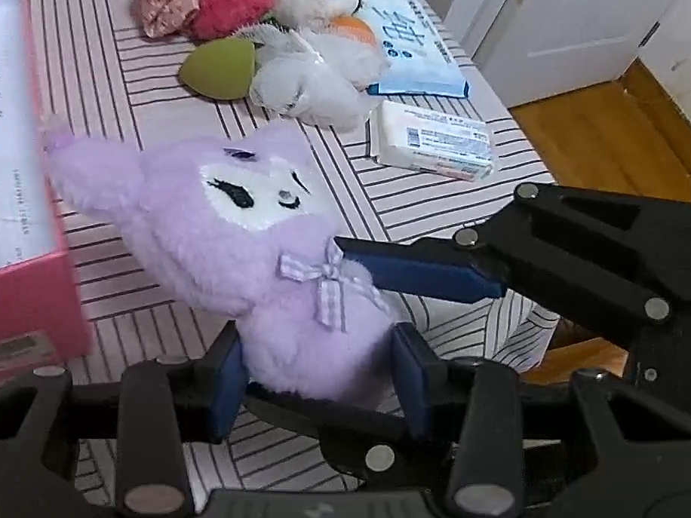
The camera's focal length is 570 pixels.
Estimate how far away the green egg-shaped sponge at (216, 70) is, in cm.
36.7
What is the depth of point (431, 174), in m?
0.38
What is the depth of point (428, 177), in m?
0.38
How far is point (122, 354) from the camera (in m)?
0.26
